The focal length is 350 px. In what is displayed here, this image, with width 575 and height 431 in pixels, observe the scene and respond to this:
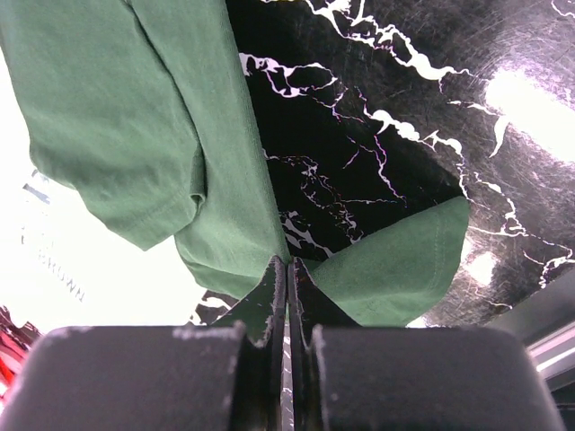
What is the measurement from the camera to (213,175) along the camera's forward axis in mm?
249

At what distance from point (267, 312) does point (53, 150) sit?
0.322 m

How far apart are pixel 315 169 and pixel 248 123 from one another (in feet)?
0.193

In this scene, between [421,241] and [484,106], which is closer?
[484,106]

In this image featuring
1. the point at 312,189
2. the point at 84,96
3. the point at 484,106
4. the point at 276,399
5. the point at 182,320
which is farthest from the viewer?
the point at 182,320

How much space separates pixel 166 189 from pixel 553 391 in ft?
1.002

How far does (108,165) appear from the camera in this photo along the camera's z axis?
0.967ft

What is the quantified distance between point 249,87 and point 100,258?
11.02 inches

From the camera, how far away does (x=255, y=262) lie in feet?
0.862

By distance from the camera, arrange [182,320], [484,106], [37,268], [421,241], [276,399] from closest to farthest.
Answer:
[276,399] < [484,106] < [421,241] < [182,320] < [37,268]

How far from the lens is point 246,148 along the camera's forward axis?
0.206m

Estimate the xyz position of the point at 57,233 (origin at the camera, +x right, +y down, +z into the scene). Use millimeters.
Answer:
(-271, 17, 405)

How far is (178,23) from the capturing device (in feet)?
0.694

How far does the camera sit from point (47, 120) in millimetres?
301

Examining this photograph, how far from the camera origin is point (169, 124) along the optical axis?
25.2cm

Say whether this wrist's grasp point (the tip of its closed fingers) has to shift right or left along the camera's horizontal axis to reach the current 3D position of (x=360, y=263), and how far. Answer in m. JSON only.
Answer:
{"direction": "right", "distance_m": 0.044}

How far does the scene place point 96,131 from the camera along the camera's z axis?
282 mm

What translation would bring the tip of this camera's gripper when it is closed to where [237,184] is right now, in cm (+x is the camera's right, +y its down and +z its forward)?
(-3.3, -4.2, 8.0)

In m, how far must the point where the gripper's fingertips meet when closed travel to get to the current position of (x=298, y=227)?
0.113

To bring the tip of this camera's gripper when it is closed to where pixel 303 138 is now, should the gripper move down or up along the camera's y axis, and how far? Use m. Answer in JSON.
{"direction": "up", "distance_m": 0.071}

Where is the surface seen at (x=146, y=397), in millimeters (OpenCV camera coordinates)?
(-13, 15, 30)

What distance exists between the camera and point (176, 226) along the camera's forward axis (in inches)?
11.56

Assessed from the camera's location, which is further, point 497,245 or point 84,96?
point 84,96

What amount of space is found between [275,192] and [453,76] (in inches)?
5.24

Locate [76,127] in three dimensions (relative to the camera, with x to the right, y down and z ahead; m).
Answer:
(-0.179, -0.076, 0.291)

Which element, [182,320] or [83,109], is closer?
[83,109]

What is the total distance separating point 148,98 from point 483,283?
0.259 meters
